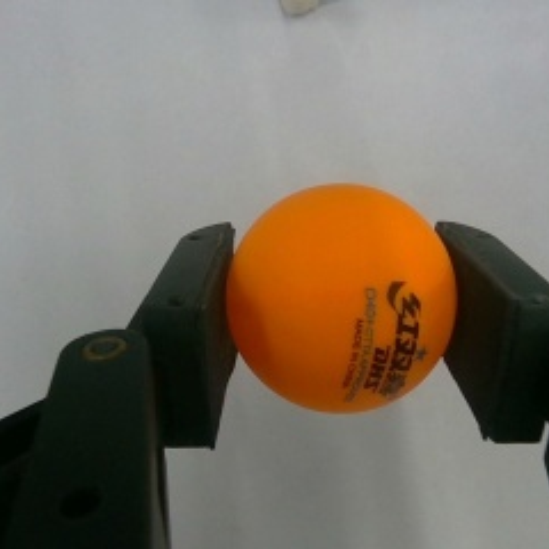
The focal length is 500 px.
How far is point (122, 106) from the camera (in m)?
0.173
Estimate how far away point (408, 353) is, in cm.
8.7
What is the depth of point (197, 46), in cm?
17.3
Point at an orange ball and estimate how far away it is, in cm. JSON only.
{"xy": [341, 298], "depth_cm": 8.4}
